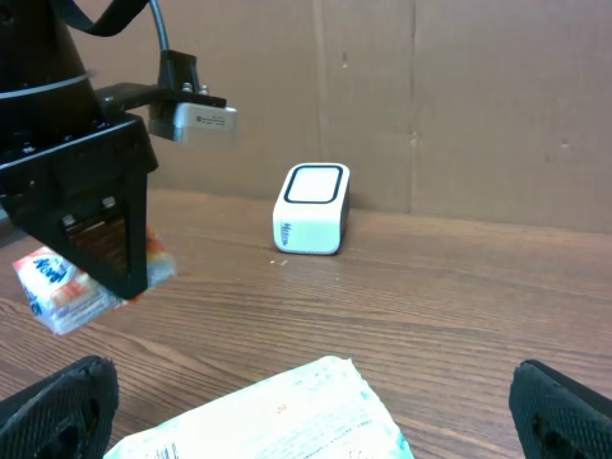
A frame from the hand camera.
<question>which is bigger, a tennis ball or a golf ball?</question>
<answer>a tennis ball</answer>
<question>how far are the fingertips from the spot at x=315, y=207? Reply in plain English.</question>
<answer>I estimate 44.0cm.</answer>
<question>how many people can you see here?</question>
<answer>there are no people in view.</answer>
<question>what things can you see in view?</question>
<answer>a black robot arm holding a colorful packet, a white boxy device, a whitish packet, a wooden table</answer>
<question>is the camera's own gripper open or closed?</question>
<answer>it's wide open</answer>
